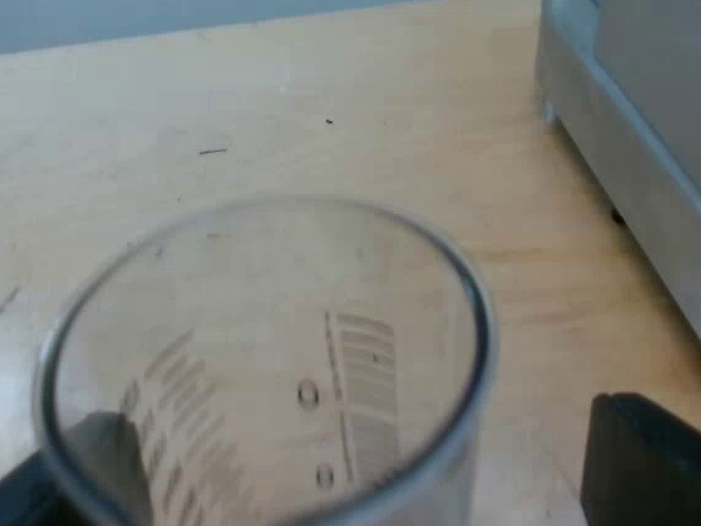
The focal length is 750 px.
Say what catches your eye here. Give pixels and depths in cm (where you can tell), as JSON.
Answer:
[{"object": "wooden bench", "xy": [248, 100], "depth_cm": 36.9}, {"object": "measuring glass", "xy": [267, 385]}, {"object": "espresso machine", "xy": [644, 125], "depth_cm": 23.0}]

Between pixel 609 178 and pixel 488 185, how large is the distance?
0.052 metres

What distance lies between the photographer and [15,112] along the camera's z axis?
38.0cm

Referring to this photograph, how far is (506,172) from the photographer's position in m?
0.302

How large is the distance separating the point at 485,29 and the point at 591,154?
157 millimetres

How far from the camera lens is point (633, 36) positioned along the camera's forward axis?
23.4 cm

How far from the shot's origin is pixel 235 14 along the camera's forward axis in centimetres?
86.9

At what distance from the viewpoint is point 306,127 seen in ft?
1.128

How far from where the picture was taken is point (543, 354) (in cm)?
22.7

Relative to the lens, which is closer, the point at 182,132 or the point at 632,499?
the point at 632,499

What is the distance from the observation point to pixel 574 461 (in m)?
0.199

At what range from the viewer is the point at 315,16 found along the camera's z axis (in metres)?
0.438

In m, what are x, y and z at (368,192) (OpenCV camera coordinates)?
(0.007, -0.028, 0.301)

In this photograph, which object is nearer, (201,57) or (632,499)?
(632,499)

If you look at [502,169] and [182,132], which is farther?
[182,132]

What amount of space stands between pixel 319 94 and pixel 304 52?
0.048m

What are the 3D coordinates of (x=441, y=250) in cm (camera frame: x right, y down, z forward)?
(3.3, -0.5, 26.9)

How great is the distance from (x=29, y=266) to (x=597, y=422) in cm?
23.4
